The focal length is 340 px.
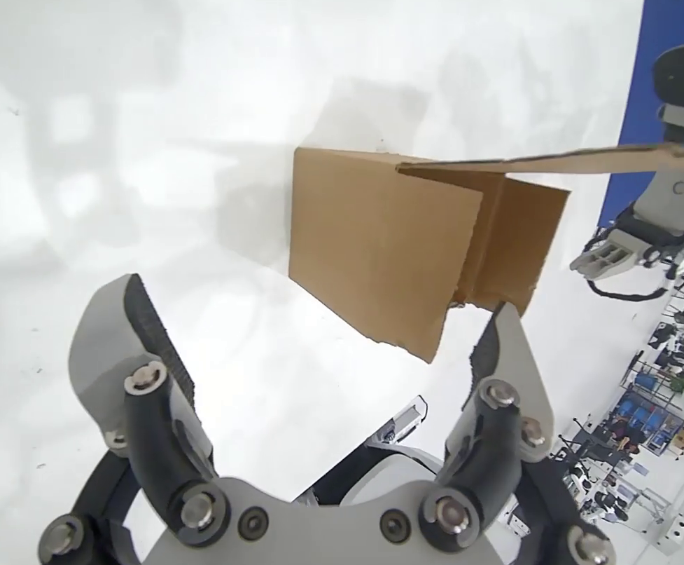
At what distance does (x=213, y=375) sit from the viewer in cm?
21.4

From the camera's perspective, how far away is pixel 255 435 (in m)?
0.26

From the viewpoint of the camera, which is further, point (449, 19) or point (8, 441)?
point (449, 19)

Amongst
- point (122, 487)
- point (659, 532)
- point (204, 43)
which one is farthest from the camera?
point (659, 532)

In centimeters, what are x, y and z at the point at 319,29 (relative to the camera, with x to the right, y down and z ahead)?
(-1.1, -12.9, 17.0)

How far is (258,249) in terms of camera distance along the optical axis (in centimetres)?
19.8

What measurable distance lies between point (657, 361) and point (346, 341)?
7.83 metres

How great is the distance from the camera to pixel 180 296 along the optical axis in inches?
7.10

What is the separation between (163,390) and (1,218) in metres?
0.12

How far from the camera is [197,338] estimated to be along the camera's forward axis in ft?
0.64

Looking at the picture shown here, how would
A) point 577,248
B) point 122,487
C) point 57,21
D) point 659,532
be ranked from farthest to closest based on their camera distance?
point 659,532 → point 577,248 → point 57,21 → point 122,487

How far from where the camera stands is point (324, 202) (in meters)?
0.17

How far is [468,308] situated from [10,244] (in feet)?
1.25

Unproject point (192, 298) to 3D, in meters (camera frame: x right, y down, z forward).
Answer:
(-0.085, 0.009, 0.185)

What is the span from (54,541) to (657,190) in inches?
13.49

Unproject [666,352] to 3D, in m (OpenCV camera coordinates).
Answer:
(5.559, 1.181, 5.663)

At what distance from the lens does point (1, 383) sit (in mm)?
141

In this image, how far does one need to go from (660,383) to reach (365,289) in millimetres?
8000

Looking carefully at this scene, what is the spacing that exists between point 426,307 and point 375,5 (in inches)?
6.62

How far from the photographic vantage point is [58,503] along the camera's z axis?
181mm

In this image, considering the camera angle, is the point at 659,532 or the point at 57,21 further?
the point at 659,532

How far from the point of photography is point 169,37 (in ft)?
0.44

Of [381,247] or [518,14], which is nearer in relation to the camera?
[381,247]
